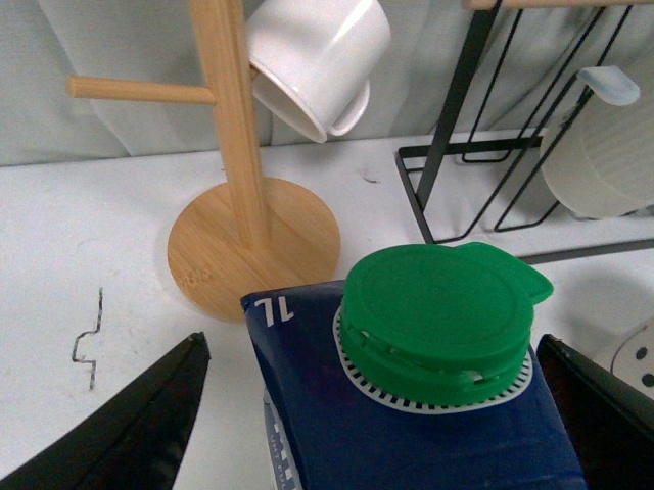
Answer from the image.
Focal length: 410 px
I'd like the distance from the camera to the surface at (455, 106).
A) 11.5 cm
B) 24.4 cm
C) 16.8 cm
B
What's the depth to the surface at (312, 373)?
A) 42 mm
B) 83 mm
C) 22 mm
B
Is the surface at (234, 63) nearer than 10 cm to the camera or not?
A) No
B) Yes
A
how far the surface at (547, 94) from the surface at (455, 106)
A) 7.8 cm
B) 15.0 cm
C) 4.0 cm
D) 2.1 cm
B
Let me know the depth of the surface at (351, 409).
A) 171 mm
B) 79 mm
B
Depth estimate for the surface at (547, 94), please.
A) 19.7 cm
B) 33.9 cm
B
